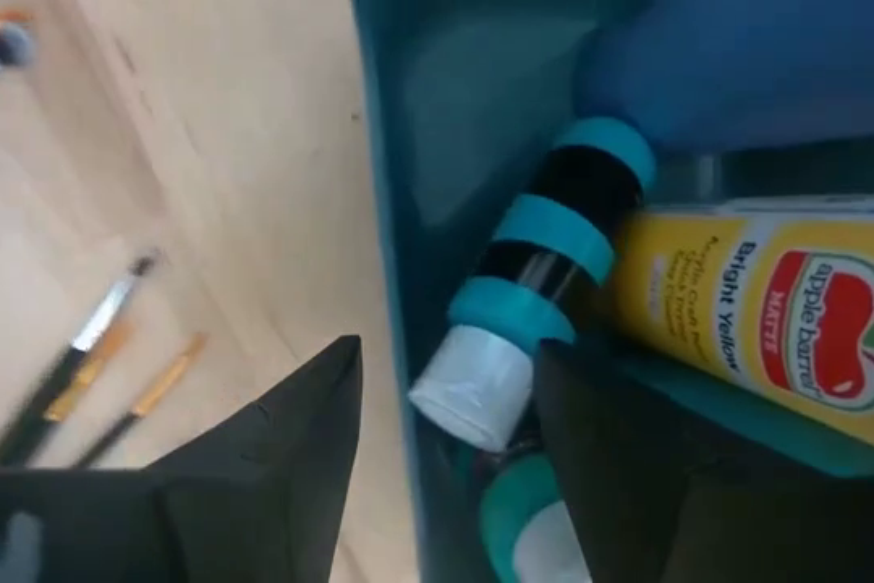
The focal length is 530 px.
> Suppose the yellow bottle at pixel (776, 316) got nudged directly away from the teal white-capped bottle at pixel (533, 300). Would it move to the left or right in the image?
right
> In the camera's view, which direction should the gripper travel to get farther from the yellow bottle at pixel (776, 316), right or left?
left
